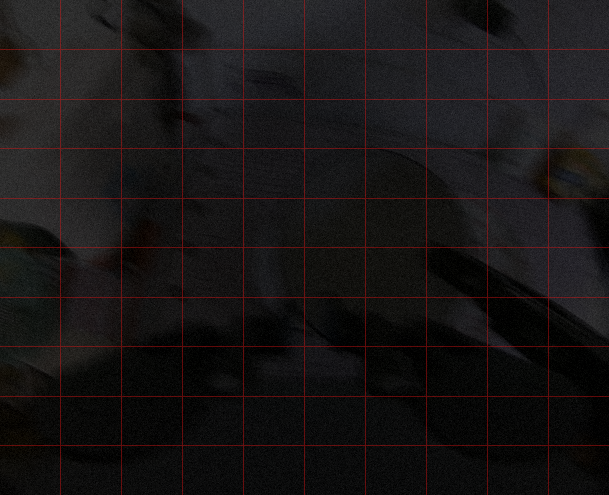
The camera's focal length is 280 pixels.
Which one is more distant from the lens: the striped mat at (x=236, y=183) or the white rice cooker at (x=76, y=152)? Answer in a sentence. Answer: Between the white rice cooker at (x=76, y=152) and the striped mat at (x=236, y=183), the one that lies farther from the camera is the striped mat.
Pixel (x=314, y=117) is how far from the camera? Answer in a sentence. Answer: Pixel (x=314, y=117) appears at a camera distance of 442 mm.
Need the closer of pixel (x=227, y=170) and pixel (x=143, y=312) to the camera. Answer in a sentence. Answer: Of pixel (x=227, y=170) and pixel (x=143, y=312), the shallower in depth is pixel (x=143, y=312).
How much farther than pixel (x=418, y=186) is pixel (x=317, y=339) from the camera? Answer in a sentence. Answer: Depth-wise, pixel (x=317, y=339) exceeds pixel (x=418, y=186) by 136 mm.
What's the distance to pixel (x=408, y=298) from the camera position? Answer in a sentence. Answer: The z-distance from the camera to pixel (x=408, y=298) is 166 mm.
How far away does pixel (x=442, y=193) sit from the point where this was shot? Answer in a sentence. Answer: The camera sees pixel (x=442, y=193) at a depth of 153 mm.
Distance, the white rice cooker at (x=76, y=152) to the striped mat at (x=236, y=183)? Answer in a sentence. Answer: The real-world distance between the white rice cooker at (x=76, y=152) and the striped mat at (x=236, y=183) is approximately 219 mm.
